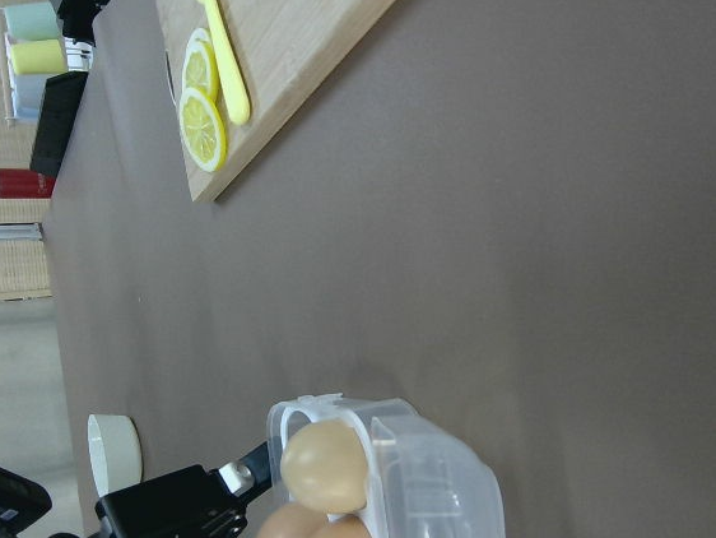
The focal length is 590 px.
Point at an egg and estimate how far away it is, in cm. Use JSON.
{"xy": [325, 468], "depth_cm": 23.4}
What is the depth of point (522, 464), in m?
0.23
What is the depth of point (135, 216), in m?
0.68
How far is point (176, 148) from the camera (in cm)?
53.8
